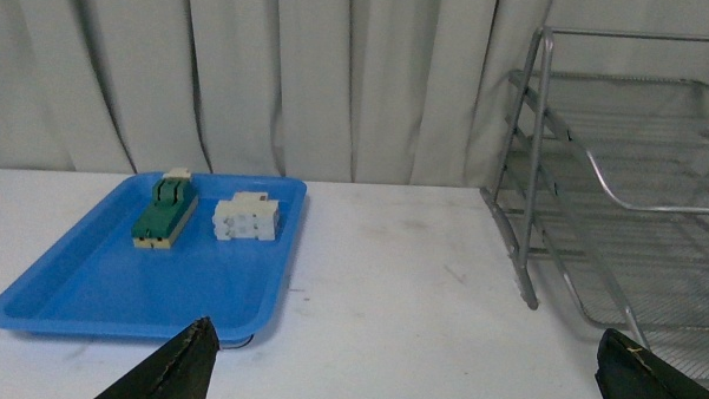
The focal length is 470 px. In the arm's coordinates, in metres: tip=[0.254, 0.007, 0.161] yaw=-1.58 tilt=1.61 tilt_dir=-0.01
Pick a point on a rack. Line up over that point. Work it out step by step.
Rack: pixel (534, 172)
Spot straight below the gripper: below the picture
Offset right in the picture ≈ 0.181 m
Offset up in the picture ≈ 0.379 m
Picture right, in the arm's axes = (cos(yaw), sin(yaw)) = (cos(-1.58), sin(-1.58)) = (-0.009, -1.000)
Picture up, in the arm's axes = (-sin(yaw), cos(yaw)) = (1.000, -0.009)
Move = offset right × picture right + offset up × picture up = 0.181 × (-0.009, -1.000) + 0.379 × (1.000, -0.009) = (0.377, -0.184) m
Goal = tip + move = (0.254, 0.007) + (0.377, -0.184) = (0.631, -0.177) m
Distance to move = √(0.377² + (-0.184)²) = 0.420 m
Lined up before the move (within 0.02 m)? 0.420 ≥ 0.02, so no
